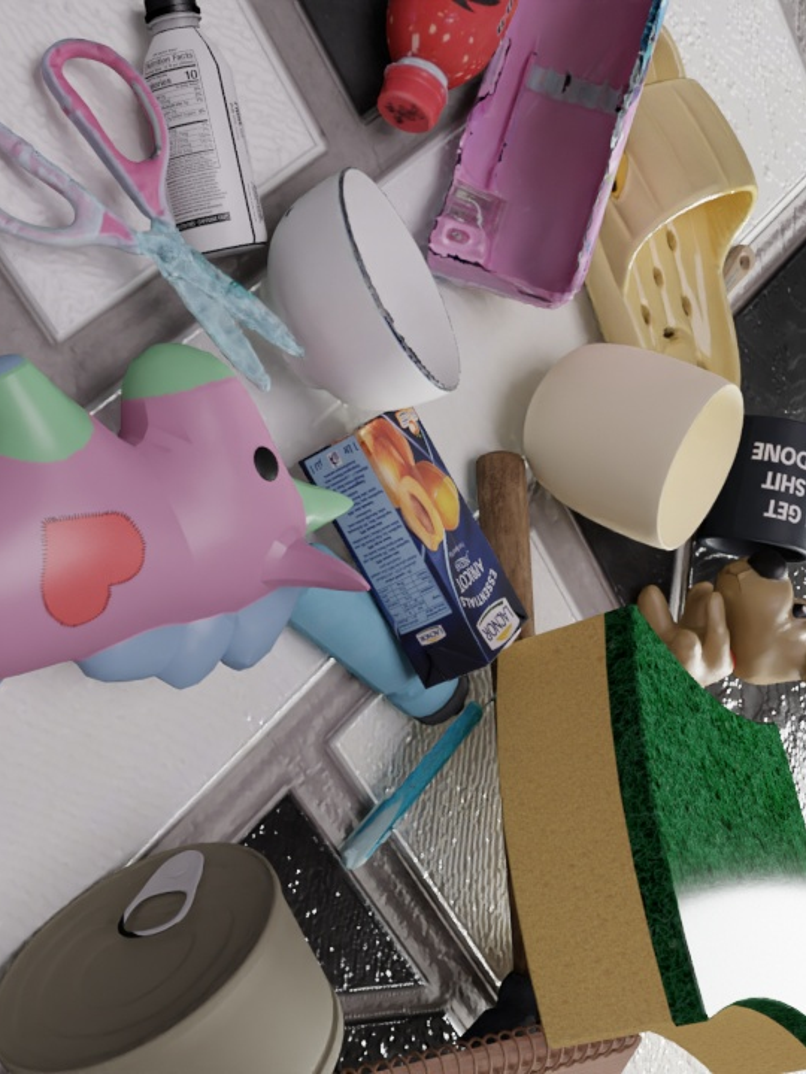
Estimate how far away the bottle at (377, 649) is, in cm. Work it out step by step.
Edge pixels: (303, 590), (460, 711)
Actual size parallel to the image plane ~ 9.9 cm
Size in the image = sqrt((460 - 303)**2 + (711 - 590)**2) = 198 px
Focal length ~ 1370 px
Depth = focal length * actual size / size in the image = 1370 * 9.9 / 198 = 68.5 cm
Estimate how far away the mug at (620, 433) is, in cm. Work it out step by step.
Edge pixels: (530, 399), (726, 480)
Actual size parallel to the image plane ~ 11.8 cm
Size in the image = sqrt((726 - 530)**2 + (480 - 399)**2) = 212 px
Depth = focal length * actual size / size in the image = 1370 * 11.8 / 212 = 76.3 cm
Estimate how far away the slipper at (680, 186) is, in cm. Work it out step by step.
Edge pixels: (668, 31), (641, 347)
Actual size parallel to the image plane ~ 18.2 cm
Size in the image = sqrt((668 - 641)**2 + (347 - 31)**2) = 317 px
Depth = focal length * actual size / size in the image = 1370 * 18.2 / 317 = 78.7 cm
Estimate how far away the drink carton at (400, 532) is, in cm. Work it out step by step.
Edge pixels: (355, 430), (484, 667)
Actual size parallel to the image plane ~ 13.2 cm
Size in the image = sqrt((484 - 355)**2 + (667 - 430)**2) = 270 px
Depth = focal length * actual size / size in the image = 1370 * 13.2 / 270 = 67.0 cm
